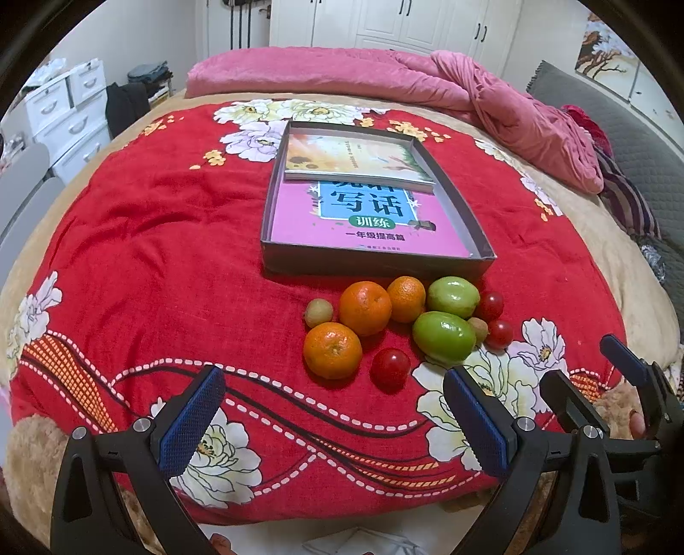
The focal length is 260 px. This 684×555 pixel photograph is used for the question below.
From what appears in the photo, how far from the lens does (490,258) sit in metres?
0.228

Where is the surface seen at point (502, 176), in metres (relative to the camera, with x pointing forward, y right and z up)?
(0.403, 0.321, 0.226)

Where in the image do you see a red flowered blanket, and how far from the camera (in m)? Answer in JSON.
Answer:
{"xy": [142, 264], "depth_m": 0.207}

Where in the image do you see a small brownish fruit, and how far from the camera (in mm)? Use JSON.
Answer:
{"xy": [319, 312], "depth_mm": 198}

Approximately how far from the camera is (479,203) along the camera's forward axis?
335 mm

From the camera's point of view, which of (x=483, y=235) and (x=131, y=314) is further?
(x=483, y=235)

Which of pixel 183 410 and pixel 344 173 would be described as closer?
pixel 183 410

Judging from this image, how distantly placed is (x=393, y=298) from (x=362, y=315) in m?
0.035

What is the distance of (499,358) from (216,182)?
1.211ft

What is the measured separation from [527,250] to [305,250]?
1.052ft

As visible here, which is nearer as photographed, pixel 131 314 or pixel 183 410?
pixel 183 410

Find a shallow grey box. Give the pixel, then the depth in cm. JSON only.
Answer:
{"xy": [376, 266], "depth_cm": 22.5}

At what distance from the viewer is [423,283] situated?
0.243 metres

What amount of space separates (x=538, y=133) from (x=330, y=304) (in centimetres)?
77.9

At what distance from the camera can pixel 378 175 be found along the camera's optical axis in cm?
32.0

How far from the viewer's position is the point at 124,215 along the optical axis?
0.245 meters

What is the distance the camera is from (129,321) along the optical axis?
179 millimetres

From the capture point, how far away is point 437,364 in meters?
0.204

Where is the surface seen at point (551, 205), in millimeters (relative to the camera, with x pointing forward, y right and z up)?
(379, 430, 174)

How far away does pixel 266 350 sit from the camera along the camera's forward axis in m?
0.187
